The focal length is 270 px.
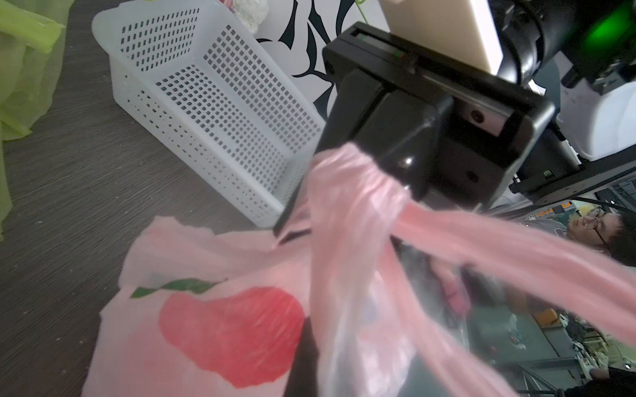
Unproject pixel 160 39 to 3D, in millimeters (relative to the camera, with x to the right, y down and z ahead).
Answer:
(-229, -217, 378)

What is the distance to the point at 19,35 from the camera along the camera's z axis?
191mm

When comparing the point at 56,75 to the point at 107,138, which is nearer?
the point at 56,75

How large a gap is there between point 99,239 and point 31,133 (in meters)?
0.126

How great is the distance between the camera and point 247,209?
0.416 metres

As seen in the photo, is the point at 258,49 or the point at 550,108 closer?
the point at 550,108

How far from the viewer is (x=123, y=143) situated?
0.346 meters

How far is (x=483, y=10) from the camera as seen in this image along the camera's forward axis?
0.283 ft

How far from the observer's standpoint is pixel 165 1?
0.353 m

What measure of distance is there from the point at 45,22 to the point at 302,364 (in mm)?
302

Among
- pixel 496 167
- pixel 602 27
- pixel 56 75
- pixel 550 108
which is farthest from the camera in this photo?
pixel 56 75

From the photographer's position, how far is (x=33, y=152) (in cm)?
27.6

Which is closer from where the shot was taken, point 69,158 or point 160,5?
point 69,158

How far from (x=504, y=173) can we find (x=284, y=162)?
485 mm

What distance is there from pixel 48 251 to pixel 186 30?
34.9cm

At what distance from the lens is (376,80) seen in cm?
11.1

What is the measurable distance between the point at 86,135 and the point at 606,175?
0.614m

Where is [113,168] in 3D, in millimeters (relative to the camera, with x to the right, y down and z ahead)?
(-249, -35, 326)

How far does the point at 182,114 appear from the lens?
0.995 ft

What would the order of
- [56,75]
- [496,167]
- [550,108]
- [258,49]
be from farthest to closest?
[258,49] → [56,75] → [496,167] → [550,108]

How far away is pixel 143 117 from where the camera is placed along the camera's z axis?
344mm

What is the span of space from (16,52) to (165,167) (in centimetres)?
17.8

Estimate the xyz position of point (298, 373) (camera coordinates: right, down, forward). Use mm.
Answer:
(-5, 38, 65)
